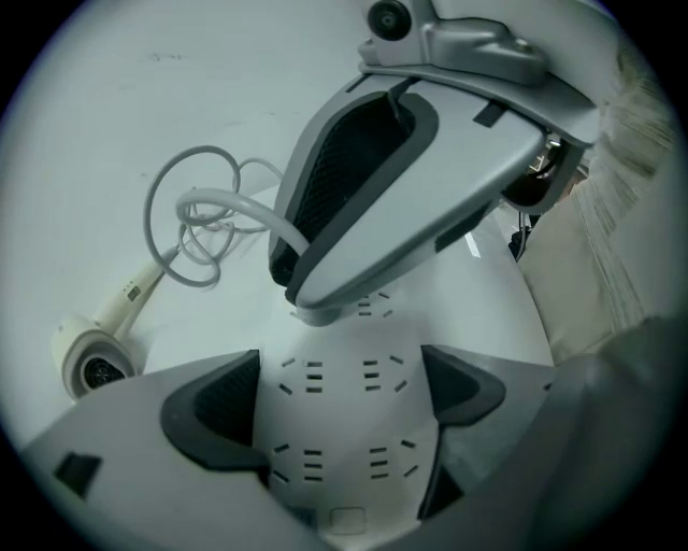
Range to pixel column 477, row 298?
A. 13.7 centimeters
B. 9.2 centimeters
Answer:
A.
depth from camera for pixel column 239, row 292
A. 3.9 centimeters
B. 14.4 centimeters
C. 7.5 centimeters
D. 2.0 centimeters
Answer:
B.
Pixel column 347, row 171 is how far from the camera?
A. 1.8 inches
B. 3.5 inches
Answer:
B.
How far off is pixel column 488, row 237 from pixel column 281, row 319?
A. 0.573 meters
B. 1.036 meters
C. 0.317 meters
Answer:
C.
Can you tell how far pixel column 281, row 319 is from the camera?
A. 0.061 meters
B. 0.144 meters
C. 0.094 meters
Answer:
C.
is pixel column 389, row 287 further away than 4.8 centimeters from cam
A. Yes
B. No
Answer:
A.
